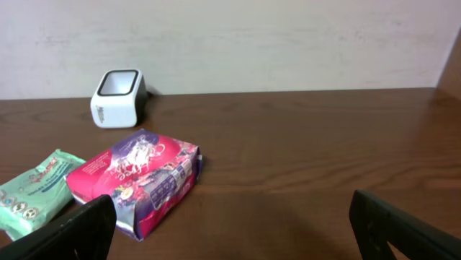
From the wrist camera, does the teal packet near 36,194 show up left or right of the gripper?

Measured against the claw, the teal packet near 36,194 lies left.

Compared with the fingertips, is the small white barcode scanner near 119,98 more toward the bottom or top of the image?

The small white barcode scanner near 119,98 is nearer the top of the image than the fingertips.

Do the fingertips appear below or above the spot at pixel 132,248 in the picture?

In the picture, the fingertips are above the spot at pixel 132,248.

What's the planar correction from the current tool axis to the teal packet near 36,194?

In gripper coordinates, pointing the fingers straight at the teal packet near 36,194 calls for a shift of 229mm to the left and 113mm down.

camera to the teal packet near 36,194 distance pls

The camera is separated from the teal packet near 36,194 by 274mm.

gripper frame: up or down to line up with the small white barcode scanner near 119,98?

To aim directly at the small white barcode scanner near 119,98, the end effector must shift, in its own frame, down.

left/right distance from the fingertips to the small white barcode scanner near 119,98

The lateral shift required before the jaws line up with the small white barcode scanner near 119,98 is 211mm to the left.

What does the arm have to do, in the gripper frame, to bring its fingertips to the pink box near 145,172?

The hand-frame displacement from the fingertips to the pink box near 145,172 is 101mm to the left, 92mm down and 161mm forward.

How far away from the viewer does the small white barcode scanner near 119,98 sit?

Seen from the camera, the small white barcode scanner near 119,98 lies at a depth of 443mm.

